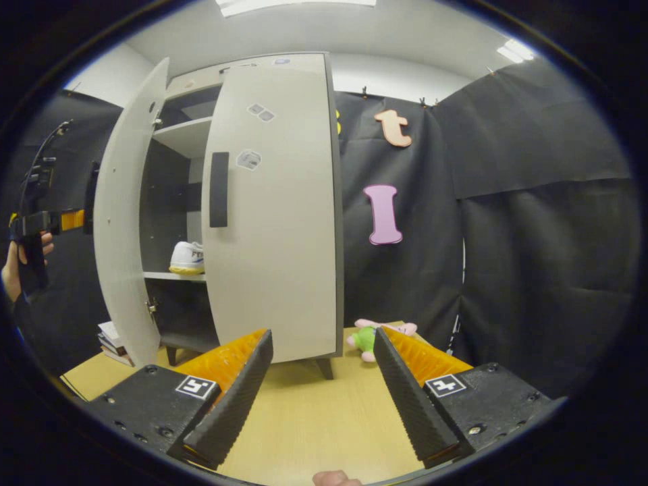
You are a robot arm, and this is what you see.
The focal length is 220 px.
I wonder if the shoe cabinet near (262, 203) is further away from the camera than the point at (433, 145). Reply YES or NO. NO
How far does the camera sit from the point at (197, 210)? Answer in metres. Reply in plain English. About 0.662 m.
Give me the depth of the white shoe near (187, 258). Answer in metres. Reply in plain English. Looks like 0.384 m.
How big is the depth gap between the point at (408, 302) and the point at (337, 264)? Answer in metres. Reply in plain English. Around 0.551 m, I think.
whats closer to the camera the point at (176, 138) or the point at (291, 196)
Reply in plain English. Should be the point at (291, 196).
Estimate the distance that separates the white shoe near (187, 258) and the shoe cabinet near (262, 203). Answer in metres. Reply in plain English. It's about 0.207 m.
